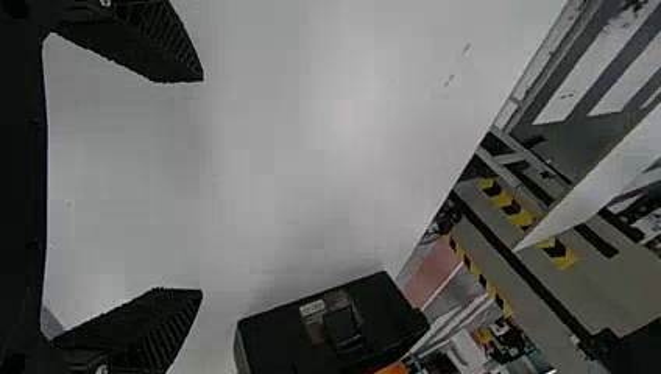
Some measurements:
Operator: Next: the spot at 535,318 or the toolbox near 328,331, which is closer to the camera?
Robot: the toolbox near 328,331
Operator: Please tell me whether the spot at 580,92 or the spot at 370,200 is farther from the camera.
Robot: the spot at 580,92
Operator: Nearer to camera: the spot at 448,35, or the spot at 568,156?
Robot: the spot at 448,35
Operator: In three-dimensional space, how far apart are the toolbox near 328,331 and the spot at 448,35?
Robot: 496 mm
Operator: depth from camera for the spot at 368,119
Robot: 384 mm
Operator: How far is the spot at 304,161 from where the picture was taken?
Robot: 384 mm
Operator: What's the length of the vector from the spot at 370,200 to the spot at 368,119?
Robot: 159 mm
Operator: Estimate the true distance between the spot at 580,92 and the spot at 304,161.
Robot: 2641 mm
